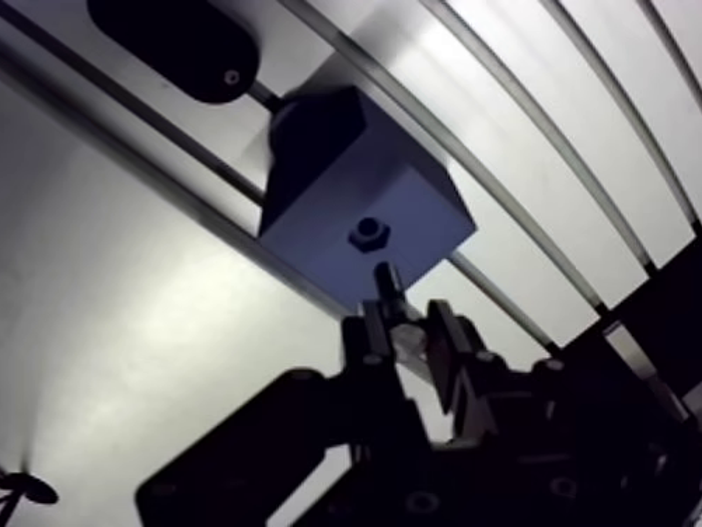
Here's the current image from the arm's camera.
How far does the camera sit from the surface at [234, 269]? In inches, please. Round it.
13
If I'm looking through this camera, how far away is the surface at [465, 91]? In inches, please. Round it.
11
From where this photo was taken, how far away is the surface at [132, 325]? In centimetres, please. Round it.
35
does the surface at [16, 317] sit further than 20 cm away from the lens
Yes
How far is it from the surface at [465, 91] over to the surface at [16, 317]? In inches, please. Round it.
13
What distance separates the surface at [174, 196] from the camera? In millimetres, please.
303
